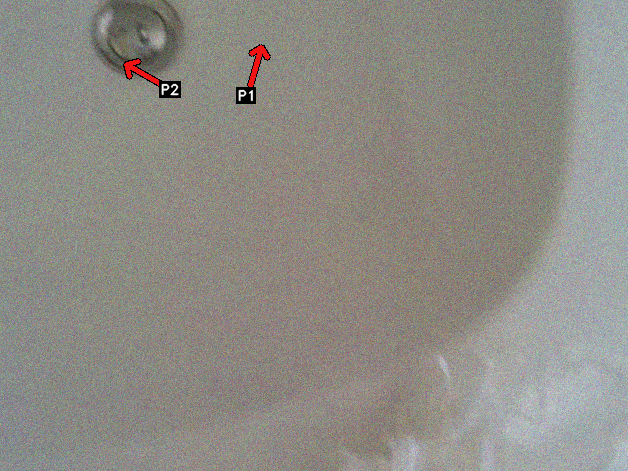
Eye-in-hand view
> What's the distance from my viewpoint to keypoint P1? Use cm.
37.1 cm.
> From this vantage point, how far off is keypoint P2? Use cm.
36.9 cm.
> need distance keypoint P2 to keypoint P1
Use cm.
8.5 cm.
